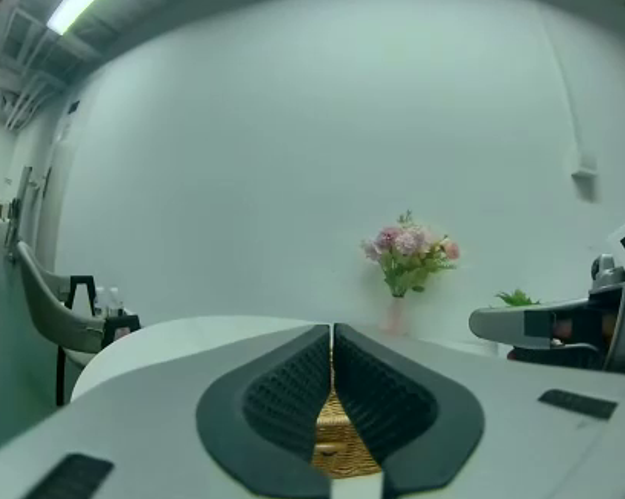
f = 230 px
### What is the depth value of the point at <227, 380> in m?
0.068 metres

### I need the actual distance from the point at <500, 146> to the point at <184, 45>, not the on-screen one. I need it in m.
1.700 metres

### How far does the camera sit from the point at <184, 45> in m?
0.983 metres

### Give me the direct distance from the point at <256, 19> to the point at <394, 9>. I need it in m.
0.692 metres

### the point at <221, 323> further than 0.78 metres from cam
no

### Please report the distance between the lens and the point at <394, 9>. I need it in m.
0.618 metres

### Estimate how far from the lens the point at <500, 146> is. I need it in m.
0.545 metres

